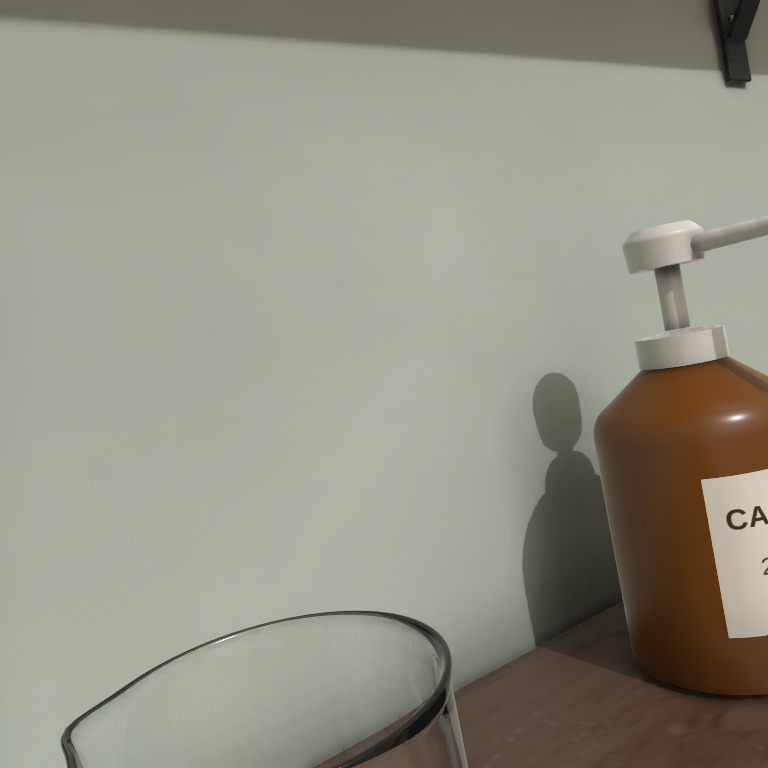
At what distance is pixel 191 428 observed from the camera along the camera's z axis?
0.868 feet

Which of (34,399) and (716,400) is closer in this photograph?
(34,399)

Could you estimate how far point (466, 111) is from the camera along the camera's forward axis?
344mm

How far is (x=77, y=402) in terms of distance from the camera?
0.245 metres

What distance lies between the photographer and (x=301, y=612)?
11.14 inches

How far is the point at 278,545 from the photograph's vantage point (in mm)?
280

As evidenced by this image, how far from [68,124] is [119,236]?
4.1 centimetres

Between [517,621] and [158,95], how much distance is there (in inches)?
10.86

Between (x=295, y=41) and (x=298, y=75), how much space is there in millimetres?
14

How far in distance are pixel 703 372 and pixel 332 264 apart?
15.4 cm

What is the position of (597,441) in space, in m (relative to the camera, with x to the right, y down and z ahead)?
(0.089, 0.024, 0.298)

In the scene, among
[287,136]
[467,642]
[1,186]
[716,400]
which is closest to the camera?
[1,186]

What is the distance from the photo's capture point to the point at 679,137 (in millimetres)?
431

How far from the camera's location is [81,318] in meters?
0.247

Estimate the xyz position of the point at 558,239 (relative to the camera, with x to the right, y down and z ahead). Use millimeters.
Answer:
(91, -75, 371)

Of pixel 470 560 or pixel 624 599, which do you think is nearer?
pixel 624 599

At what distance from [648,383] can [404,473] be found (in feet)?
0.354

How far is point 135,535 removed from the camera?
25.2 cm

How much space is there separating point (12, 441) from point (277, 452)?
0.306ft

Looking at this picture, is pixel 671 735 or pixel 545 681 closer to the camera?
pixel 671 735

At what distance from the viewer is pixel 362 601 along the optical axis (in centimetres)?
29.7

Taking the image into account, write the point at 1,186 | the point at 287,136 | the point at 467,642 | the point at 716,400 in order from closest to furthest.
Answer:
the point at 1,186
the point at 716,400
the point at 287,136
the point at 467,642

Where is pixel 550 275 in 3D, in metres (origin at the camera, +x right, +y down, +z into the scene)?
(0.085, -0.056, 0.367)
